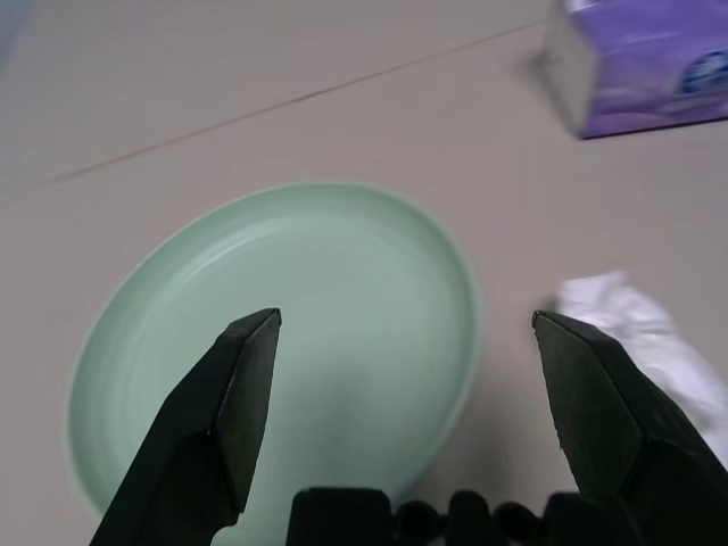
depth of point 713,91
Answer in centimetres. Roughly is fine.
25 cm
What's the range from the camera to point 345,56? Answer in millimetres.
395 mm
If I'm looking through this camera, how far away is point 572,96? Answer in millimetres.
279 mm
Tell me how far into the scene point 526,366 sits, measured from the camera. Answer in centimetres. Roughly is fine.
20 cm
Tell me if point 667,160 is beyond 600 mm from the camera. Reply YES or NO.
NO
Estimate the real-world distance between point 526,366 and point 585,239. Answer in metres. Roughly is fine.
0.08 m
